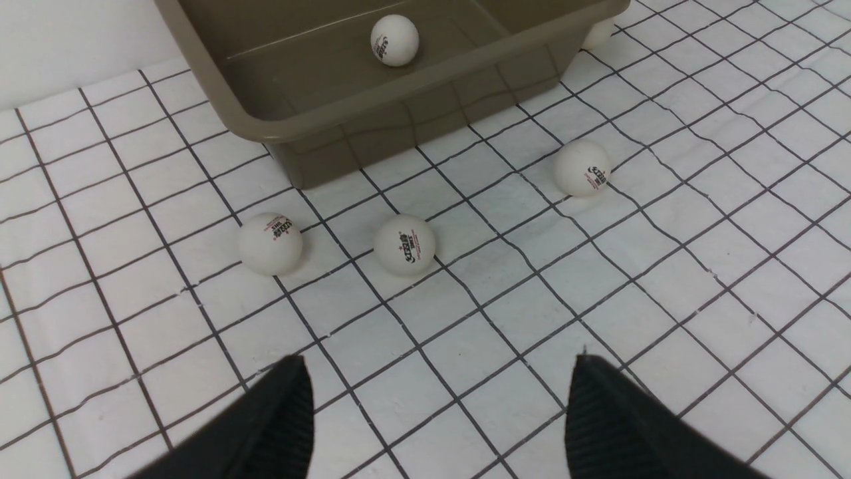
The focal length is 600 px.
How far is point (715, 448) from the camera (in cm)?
8.5
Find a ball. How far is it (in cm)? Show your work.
Position in the image: (270, 240)
Edges: (237, 244), (302, 244)
Apparent size = 302 − 237 = 65 px
Actual size ≈ 4.0 cm
Distance from the camera = focal length × actual size / apparent size = 600 × 4.0 / 65 = 36.9 cm
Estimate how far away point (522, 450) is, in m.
0.333
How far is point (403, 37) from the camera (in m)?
0.497
